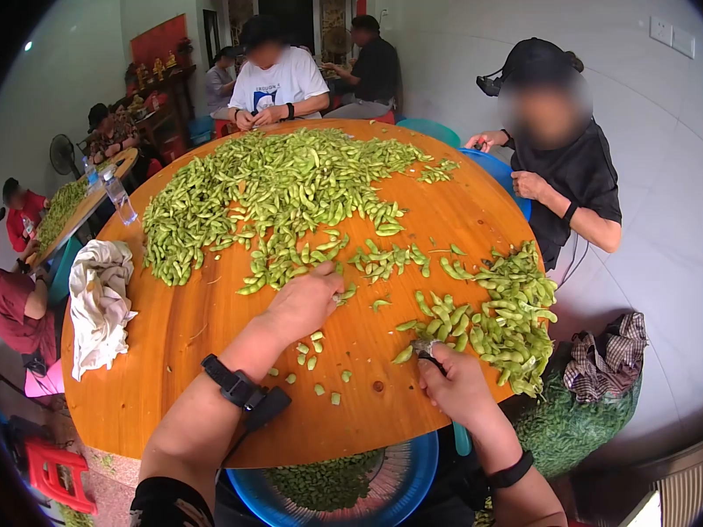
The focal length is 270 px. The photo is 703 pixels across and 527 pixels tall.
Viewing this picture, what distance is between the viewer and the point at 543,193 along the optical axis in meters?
0.578

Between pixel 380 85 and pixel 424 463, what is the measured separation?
87.26 inches

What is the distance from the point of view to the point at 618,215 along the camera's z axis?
16.74 inches

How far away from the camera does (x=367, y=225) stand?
0.530 m

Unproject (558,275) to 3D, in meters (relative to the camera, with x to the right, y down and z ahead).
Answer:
(0.802, 0.046, 0.826)

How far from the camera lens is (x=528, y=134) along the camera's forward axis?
0.675 meters

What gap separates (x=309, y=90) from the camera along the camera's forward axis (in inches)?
39.54

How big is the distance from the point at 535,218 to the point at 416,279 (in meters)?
0.585

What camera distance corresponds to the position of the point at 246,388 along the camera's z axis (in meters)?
0.258

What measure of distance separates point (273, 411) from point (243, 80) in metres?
1.316

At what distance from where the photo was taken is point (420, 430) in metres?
0.288

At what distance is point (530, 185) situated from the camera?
0.606 metres

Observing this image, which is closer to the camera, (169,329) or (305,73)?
(169,329)

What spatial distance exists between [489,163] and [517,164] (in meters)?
0.102

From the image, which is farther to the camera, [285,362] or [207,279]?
[207,279]

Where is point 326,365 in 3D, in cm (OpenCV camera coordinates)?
(-3.6, 14.1, 35.4)

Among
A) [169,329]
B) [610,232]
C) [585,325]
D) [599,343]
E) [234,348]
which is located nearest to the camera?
[234,348]

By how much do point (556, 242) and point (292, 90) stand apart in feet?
3.967

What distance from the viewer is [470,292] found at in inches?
16.45

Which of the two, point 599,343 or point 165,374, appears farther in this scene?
point 599,343

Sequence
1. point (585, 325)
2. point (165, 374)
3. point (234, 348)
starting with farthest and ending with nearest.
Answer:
point (585, 325) → point (165, 374) → point (234, 348)

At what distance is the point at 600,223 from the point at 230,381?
83.0 cm

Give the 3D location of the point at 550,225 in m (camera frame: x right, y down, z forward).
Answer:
(0.653, -0.128, 0.711)
